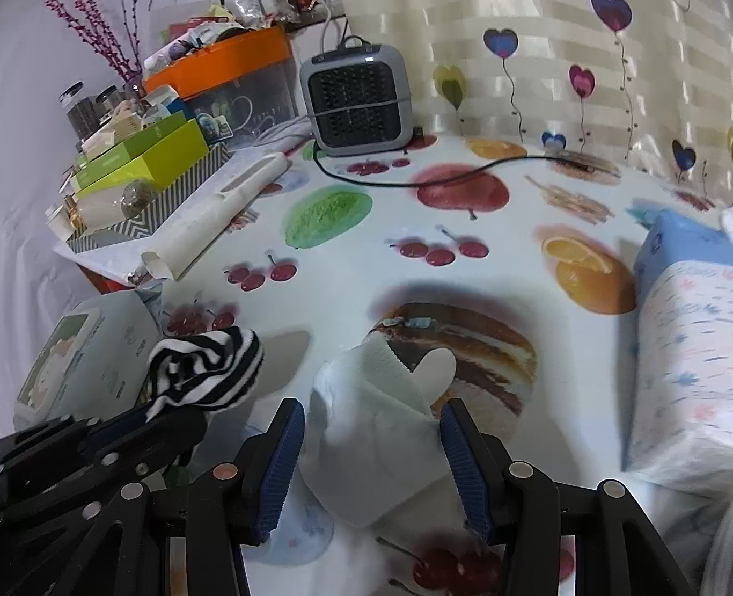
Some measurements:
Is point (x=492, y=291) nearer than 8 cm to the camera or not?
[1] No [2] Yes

1

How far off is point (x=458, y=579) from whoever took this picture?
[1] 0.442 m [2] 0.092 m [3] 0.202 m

2

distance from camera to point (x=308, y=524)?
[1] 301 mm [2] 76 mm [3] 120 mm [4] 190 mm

3

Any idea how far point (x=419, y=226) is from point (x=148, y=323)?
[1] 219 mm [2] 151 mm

1

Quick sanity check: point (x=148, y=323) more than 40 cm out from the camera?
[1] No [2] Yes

1

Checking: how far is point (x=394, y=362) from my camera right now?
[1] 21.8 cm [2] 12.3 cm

2

